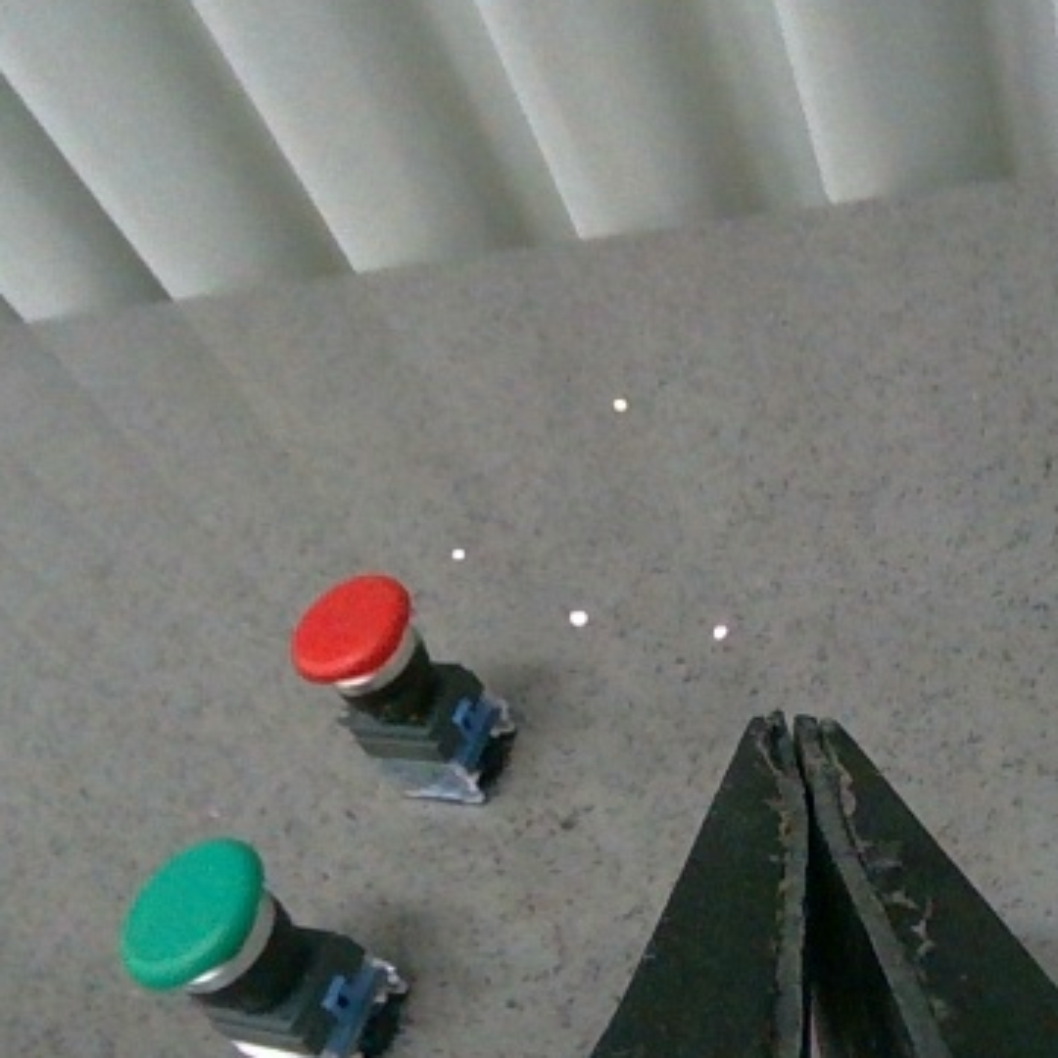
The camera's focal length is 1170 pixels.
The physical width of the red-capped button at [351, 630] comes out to 37 millimetres.
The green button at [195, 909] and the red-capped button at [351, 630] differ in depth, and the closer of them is the green button.
